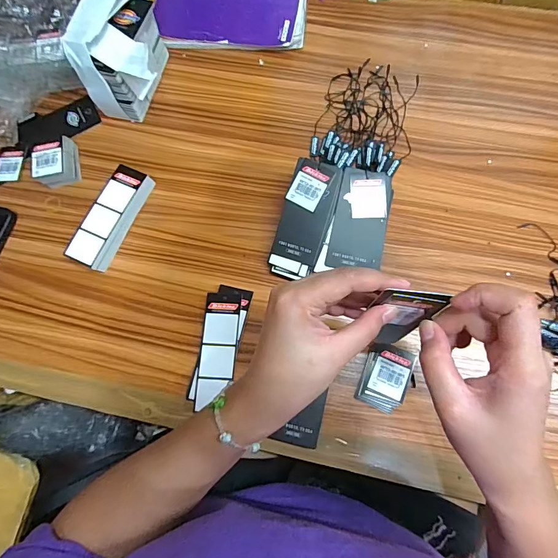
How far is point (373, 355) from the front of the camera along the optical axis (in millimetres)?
380

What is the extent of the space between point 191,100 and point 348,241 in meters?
0.29

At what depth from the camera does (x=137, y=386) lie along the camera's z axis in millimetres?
404

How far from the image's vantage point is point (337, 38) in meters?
0.49

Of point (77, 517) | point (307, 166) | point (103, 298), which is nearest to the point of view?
point (77, 517)

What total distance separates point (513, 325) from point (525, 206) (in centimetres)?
29.4

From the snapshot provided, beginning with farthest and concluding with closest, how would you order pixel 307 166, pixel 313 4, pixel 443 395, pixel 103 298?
pixel 313 4
pixel 103 298
pixel 307 166
pixel 443 395

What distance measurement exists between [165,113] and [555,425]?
57.5 cm

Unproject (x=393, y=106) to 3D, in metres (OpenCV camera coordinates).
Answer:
(0.146, -0.219, 0.453)

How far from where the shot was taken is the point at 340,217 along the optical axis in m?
0.39

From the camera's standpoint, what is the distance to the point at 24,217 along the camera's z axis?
0.47 meters

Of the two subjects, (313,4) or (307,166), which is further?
(313,4)

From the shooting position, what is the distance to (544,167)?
1.360ft

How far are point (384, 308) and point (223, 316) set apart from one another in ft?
0.65

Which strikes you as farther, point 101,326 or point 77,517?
point 101,326

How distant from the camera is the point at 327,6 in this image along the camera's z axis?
0.50 metres

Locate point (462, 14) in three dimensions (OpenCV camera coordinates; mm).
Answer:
(251, -360, 472)

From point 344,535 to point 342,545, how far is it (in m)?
0.01

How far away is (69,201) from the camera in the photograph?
0.47 metres

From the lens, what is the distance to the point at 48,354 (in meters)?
0.42

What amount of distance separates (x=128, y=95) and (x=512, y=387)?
48.5cm

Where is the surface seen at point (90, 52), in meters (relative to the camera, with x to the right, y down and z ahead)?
(-0.199, -0.242, 0.397)

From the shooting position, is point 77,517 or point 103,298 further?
point 103,298
